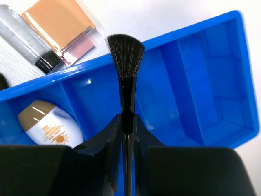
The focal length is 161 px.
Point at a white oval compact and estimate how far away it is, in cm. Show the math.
Pixel: (47, 122)
Edges: (35, 142), (65, 112)
Apparent size = sqrt((65 - 35)^2 + (142 - 112)^2) = 42 px
Actual size ≈ 5.7 cm
Distance = focal length * actual size / apparent size = 161 * 5.7 / 42 = 21.9 cm
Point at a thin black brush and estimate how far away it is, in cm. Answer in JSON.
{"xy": [125, 61], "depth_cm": 12.1}
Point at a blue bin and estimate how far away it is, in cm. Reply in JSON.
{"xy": [228, 61], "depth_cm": 26.1}
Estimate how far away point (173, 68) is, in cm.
25.9
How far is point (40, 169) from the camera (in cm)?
3.1
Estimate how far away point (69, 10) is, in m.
0.213
